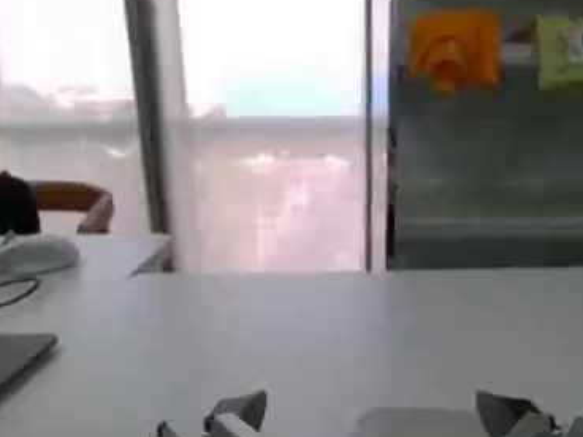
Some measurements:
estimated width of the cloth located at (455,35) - 17 cm.
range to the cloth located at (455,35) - 104 cm.
